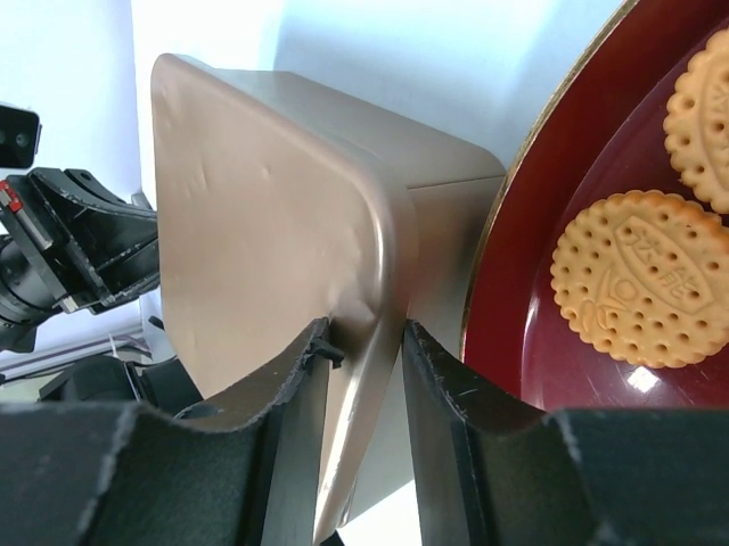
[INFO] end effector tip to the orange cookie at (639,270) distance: 3.2 inches
